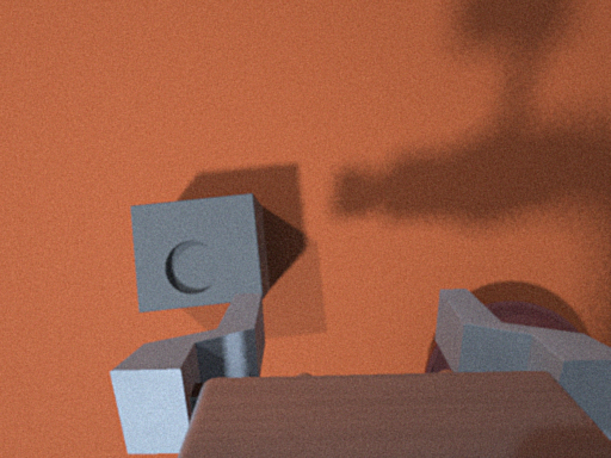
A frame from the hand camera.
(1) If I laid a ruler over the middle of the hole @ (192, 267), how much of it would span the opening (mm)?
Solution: 29 millimeters
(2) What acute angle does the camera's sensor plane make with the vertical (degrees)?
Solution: 86°
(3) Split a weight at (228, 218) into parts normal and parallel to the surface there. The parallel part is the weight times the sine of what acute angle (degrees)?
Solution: 0°
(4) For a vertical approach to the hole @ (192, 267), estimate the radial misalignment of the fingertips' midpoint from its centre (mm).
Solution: 77 millimeters
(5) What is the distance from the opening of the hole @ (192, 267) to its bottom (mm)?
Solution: 5 millimeters
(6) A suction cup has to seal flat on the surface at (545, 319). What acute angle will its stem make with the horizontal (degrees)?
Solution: 21°
